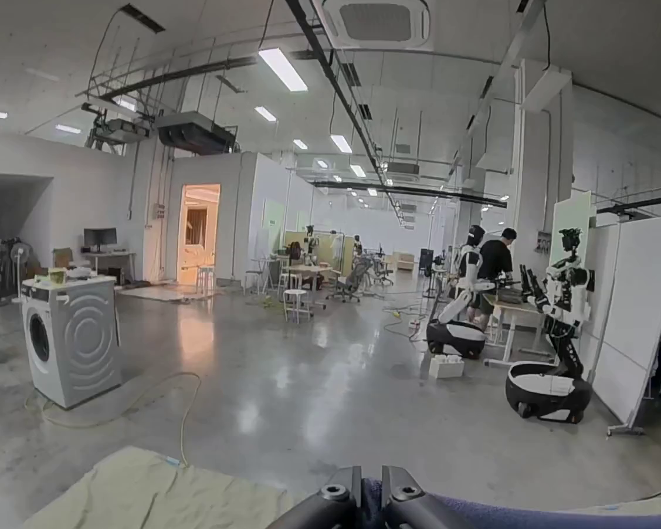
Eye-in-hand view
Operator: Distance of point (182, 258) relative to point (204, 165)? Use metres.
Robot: About 2.083 metres.
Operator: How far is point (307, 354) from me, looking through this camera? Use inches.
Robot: About 137.9 inches.
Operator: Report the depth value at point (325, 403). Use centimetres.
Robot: About 237.9 centimetres.
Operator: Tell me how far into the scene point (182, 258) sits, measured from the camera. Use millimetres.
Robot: About 7065 millimetres.
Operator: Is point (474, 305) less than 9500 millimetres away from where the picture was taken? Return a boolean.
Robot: True
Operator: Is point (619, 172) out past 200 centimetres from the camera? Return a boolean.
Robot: True
